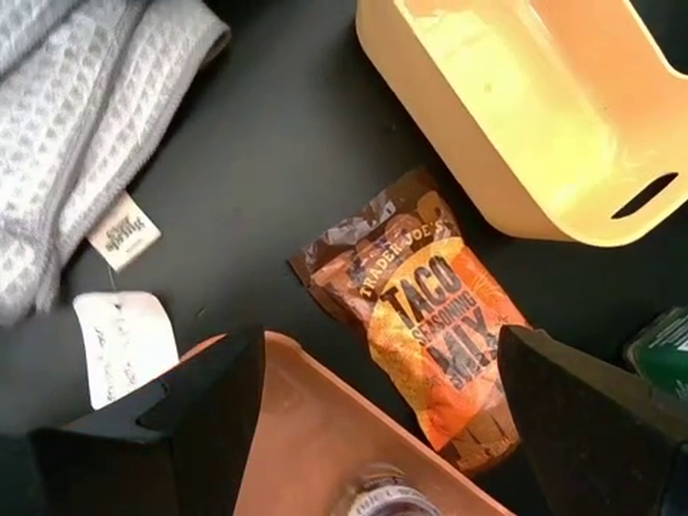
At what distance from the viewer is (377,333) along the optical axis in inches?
7.95

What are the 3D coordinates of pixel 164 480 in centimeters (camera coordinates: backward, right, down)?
(-5.7, -2.3, 2.8)

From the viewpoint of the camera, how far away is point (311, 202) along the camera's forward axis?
0.689ft

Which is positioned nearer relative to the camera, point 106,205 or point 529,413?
point 529,413

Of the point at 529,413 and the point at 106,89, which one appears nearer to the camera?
the point at 529,413

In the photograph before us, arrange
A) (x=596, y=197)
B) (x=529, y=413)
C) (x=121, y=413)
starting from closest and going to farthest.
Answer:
(x=121, y=413) → (x=529, y=413) → (x=596, y=197)

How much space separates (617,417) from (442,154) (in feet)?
0.52

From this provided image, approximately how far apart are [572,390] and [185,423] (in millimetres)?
61

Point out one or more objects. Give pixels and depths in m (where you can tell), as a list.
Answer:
- jar lid [374,503]
- red-orange taco mix packet [432,337]: 0.203 m

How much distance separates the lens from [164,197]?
19.8cm

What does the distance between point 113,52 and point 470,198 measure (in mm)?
169

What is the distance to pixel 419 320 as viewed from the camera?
20.4cm

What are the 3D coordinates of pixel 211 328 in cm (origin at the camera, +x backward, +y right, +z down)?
(-19.8, -5.7, 3.1)

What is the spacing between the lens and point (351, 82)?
217 millimetres

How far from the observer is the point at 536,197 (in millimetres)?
163

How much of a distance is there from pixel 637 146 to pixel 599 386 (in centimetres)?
19.3

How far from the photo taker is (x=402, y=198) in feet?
0.70

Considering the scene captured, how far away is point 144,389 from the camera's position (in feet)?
0.23
